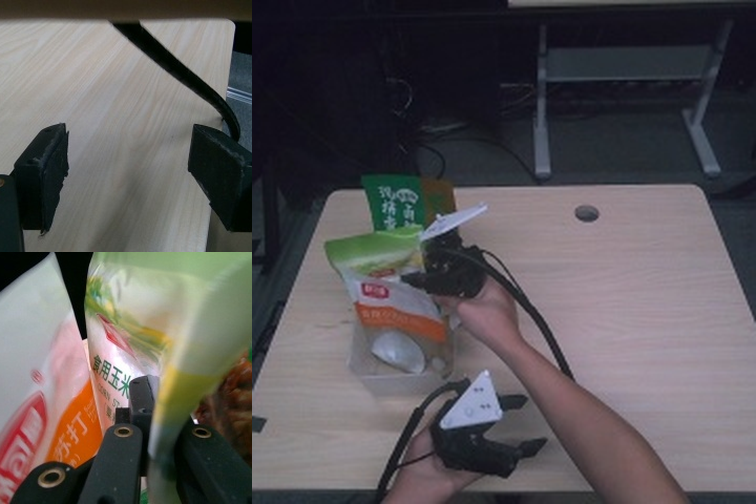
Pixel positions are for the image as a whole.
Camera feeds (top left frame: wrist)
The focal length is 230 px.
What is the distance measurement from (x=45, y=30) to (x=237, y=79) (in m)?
1.323

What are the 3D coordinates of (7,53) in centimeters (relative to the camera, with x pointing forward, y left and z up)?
(25.5, 13.9, 8.5)

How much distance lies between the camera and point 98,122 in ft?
0.681

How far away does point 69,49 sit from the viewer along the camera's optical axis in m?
0.276

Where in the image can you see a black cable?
(180,74)

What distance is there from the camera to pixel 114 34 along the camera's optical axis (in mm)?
312

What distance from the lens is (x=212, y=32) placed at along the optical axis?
34.8 cm

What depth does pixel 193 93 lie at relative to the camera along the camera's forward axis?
0.251m

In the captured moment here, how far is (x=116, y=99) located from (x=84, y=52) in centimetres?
8.9

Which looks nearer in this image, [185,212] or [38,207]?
[38,207]

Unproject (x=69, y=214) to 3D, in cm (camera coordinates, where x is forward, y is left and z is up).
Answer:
(15.2, 3.8, -6.1)

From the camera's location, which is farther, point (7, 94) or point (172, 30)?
point (172, 30)

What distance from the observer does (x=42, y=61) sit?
10.04 inches

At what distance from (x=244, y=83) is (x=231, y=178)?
1.447 meters

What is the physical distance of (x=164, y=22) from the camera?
35.0 cm

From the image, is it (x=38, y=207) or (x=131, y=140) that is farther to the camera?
(x=131, y=140)

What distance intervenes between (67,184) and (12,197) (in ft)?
0.362

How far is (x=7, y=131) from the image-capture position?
188 mm
